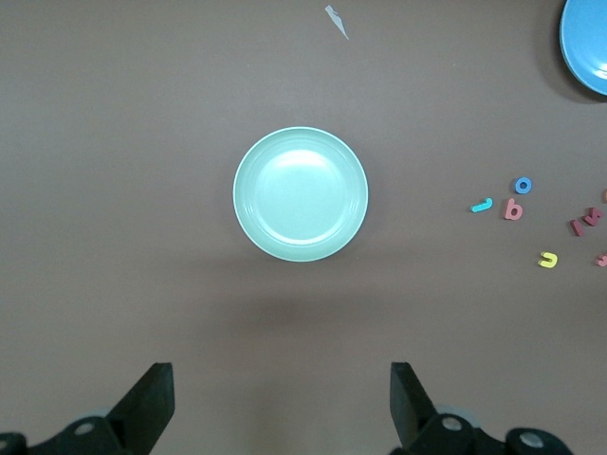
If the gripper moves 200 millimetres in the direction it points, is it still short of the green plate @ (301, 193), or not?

Yes

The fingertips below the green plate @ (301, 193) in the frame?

Yes

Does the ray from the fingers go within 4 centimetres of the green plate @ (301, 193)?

No

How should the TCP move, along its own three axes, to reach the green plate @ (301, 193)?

Right 2 millimetres / up 85 millimetres / forward 402 millimetres

